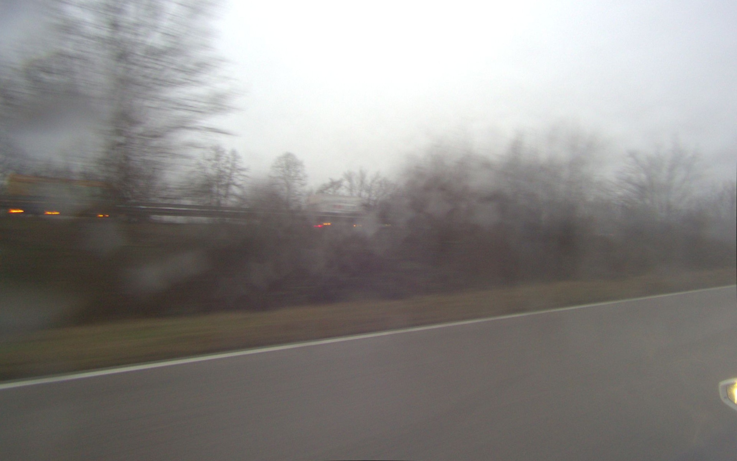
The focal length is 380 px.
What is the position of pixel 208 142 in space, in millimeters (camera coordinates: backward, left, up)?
(-11793, 5092, 2717)

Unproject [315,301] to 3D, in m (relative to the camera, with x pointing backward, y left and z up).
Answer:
(-10.15, 1.50, -1.77)

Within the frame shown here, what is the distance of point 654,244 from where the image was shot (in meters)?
22.8

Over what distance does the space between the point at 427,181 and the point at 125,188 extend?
32.2 feet

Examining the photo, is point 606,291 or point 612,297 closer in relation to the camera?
point 612,297

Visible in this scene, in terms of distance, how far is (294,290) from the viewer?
9.87 meters

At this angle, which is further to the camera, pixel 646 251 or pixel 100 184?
pixel 646 251

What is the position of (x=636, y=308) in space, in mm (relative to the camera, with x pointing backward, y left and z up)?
(-7910, -5554, -1517)

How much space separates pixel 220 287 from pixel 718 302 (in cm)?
1207

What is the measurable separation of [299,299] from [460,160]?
8055 mm

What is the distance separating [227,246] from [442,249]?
777 centimetres

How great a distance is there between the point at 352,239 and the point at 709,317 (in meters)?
8.82

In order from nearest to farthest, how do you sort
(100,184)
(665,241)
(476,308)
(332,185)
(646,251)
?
(476,308) → (100,184) → (332,185) → (646,251) → (665,241)

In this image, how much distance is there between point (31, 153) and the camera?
8.91m

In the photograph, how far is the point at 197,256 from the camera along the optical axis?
898 centimetres

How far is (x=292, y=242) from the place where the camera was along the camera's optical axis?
34.2 feet

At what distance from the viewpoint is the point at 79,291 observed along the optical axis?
7818mm

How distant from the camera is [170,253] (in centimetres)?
866

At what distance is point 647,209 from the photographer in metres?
25.0

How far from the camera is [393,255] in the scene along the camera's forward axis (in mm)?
12169

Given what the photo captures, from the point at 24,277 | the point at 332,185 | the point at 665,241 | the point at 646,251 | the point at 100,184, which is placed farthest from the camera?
the point at 665,241

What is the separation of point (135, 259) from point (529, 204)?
13.3 m
